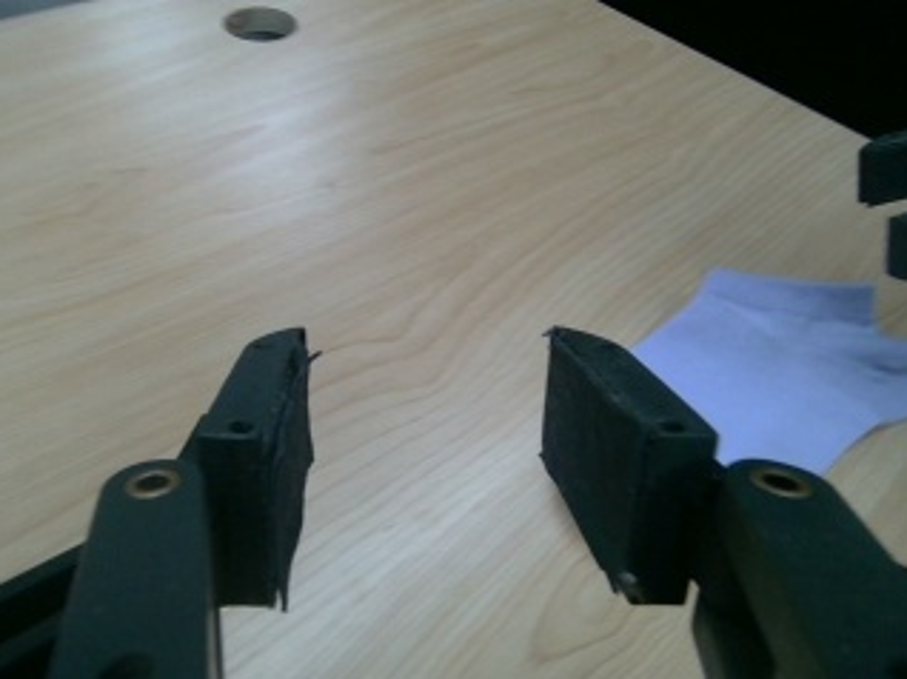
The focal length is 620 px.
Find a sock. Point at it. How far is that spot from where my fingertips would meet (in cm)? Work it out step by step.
Where the fingertips would meet: pixel (418, 383), depth ≈ 11.4 cm
Sock: pixel (774, 355), depth ≈ 26.4 cm
Ahead = object depth − fingertip depth = 26.4 − 11.4 = 15.0 cm
Right of the fingertips ≈ 16.6 cm
Down from the fingertips ≈ -0.2 cm
Total distance = √(ahead² + right² + down²) = √(15.0² + 16.6² + (-0.2)²) = 22.4 cm
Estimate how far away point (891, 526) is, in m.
0.221
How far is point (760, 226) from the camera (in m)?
0.321
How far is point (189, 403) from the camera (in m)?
0.233
